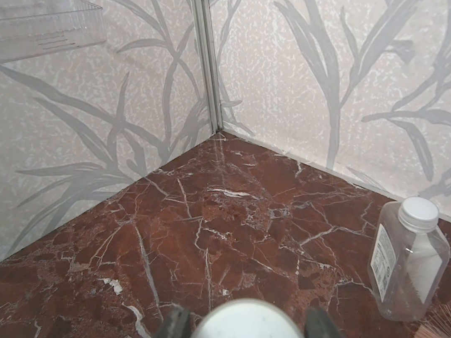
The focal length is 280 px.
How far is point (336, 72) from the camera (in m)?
0.60
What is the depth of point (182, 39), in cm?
74.7
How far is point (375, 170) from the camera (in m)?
0.63
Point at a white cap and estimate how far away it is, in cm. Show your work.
Pixel: (418, 215)
Edge pixels: (413, 231), (424, 198)
Size in pixels = √((424 − 413)² + (231 − 198)²) = 35 px
True size ≈ 4.1 cm
Depth = focal length × true size / size in pixels = 280 × 4.1 / 35 = 32.8 cm
